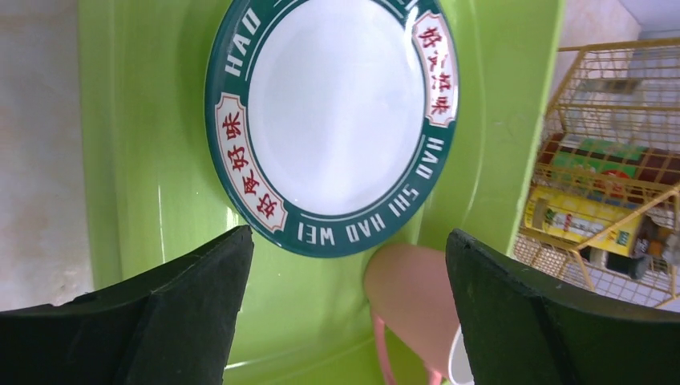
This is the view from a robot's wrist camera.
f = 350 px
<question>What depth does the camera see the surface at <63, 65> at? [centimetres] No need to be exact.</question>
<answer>I'd say 16 centimetres.</answer>
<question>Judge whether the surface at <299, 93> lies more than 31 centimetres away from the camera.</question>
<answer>No.</answer>
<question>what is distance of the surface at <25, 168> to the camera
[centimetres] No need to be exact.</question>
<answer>16 centimetres, roughly.</answer>
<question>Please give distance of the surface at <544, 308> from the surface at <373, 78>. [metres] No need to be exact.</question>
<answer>I get 0.21 metres.</answer>
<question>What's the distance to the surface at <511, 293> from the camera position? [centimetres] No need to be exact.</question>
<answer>Estimated at 9 centimetres.</answer>
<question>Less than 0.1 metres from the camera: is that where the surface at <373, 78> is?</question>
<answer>No.</answer>
